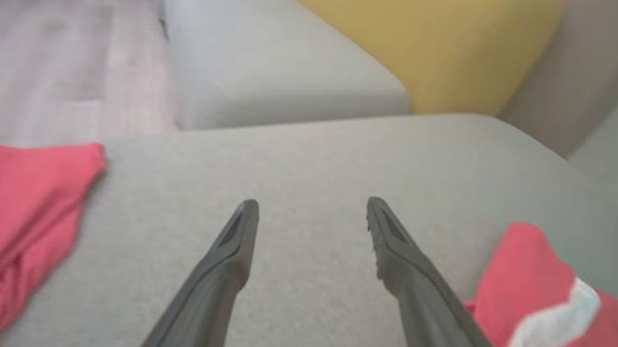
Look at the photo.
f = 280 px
Question: How much distance separates the camera from the point at (268, 78)? [cm] Roughly is fine. Leave out the unit.
Answer: 63

Question: How far does the point at (375, 150) lie from the point of view of this shot? [cm] Roughly is fine. Leave out the unit.
Answer: 43

Question: So which is further, the point at (455, 339) or the point at (193, 113)?
Answer: point at (193, 113)

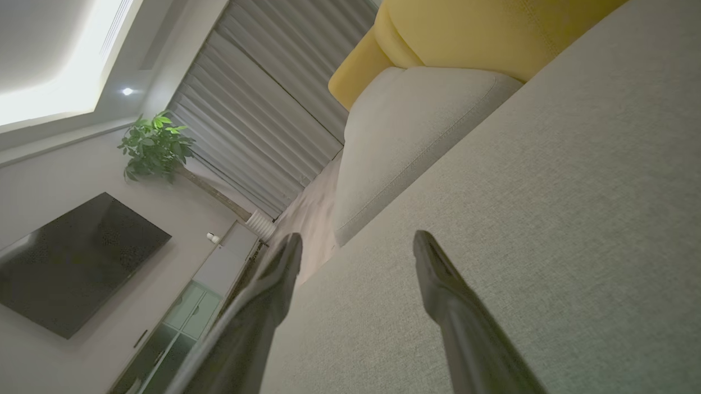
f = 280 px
Question: How much distance separates the camera from the point at (426, 255)? [cm] Roughly is fine. Leave out the unit.
Answer: 9

Question: How far does the point at (136, 256) lie from the point of view of this shot? [cm] Roughly is fine. Leave out the unit.
Answer: 241

Question: So which is further, the point at (55, 266) or the point at (392, 367)?
Answer: point at (55, 266)

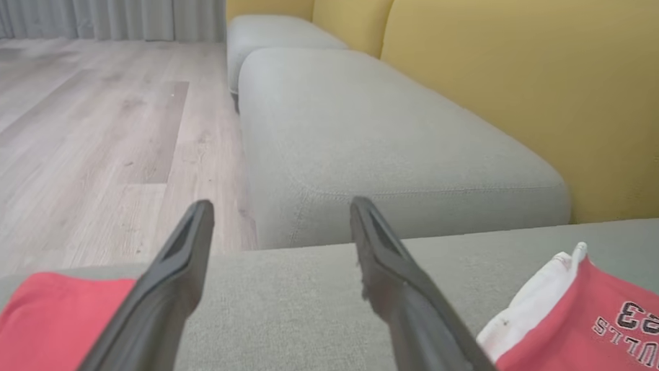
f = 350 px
Question: How much distance separates the camera from the point at (81, 226)? [cm] Roughly is fine. Leave out the unit.
Answer: 89

Question: How far does the point at (558, 205) lie from the point of view of this shot? [cm] Roughly is fine. Leave out the unit.
Answer: 72

Question: So which is further, the point at (549, 112) or the point at (629, 310)?
Answer: point at (549, 112)

